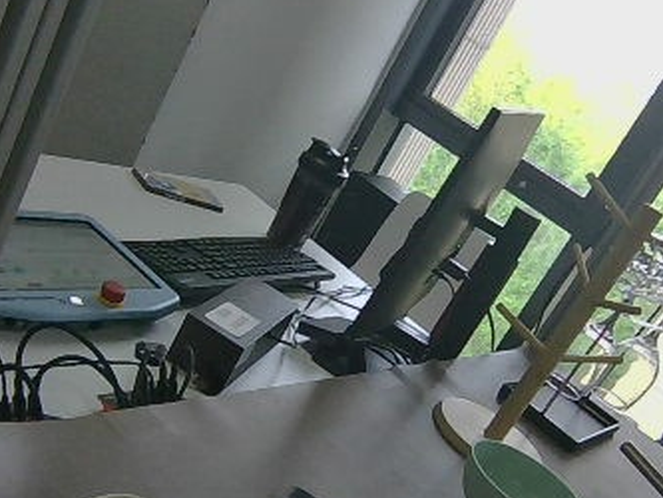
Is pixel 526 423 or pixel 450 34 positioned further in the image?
pixel 450 34

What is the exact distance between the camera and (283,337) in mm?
1318

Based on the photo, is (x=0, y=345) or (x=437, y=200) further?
(x=437, y=200)

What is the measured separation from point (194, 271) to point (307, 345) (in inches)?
7.64

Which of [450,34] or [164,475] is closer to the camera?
[164,475]

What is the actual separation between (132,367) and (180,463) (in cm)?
27.0

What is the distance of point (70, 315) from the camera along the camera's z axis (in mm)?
1016

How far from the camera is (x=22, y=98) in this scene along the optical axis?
0.49 m

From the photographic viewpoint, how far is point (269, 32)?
2.59 meters

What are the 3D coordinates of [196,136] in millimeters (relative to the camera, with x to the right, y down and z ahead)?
(-370, -306, 2582)

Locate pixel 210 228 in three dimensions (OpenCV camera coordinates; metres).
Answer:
(-0.204, -0.034, 1.567)

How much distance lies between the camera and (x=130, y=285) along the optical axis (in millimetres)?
1151

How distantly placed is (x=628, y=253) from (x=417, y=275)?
27.9 cm

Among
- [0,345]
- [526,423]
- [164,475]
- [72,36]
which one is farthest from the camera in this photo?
[526,423]

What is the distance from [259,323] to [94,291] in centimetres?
20.4

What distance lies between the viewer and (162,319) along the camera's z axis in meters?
1.16

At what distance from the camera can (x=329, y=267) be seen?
1695 millimetres

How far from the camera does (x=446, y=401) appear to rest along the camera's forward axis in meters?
1.12

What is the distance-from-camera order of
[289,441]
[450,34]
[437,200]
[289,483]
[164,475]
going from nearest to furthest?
[164,475] → [289,483] → [289,441] → [437,200] → [450,34]

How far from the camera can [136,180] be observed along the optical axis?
1.59 meters

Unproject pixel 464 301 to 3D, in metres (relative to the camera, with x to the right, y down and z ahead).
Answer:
(0.189, 0.075, 1.306)

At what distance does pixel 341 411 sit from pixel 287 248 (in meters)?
0.67

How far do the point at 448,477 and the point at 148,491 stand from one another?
1.275 ft
